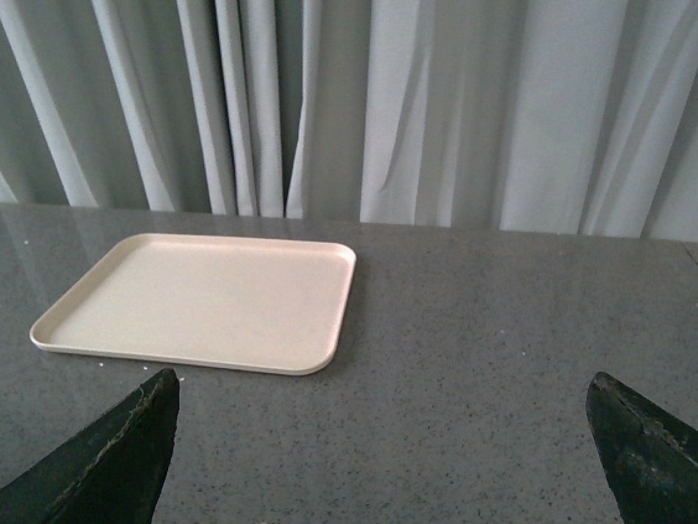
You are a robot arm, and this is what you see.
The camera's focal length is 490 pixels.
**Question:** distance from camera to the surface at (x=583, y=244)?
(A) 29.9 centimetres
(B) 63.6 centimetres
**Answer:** B

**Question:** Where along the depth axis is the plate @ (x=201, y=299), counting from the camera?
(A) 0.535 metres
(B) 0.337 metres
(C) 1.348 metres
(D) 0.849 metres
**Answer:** A

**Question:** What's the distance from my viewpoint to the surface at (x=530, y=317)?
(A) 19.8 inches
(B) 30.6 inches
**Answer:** A

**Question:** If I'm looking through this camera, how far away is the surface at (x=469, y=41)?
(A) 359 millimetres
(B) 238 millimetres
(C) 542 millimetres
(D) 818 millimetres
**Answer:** C

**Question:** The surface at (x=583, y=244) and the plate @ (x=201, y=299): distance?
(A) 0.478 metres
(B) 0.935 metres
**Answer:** A

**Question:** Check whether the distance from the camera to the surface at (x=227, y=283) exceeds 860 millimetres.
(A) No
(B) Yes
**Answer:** A

